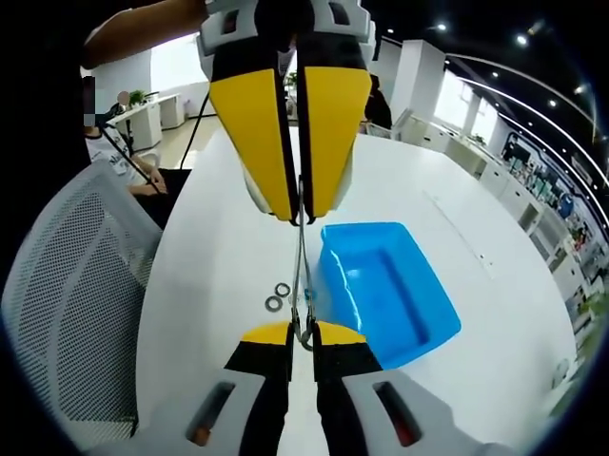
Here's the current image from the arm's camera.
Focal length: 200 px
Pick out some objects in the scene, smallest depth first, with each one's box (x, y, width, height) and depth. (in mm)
- blue plastic bin: [321, 222, 141, 147]; 240 mm
- gray mesh chair: [365, 124, 27, 15]; 2047 mm
- white cabinet: [418, 124, 33, 29]; 2517 mm
- white cabinet: [159, 94, 27, 35]; 2774 mm

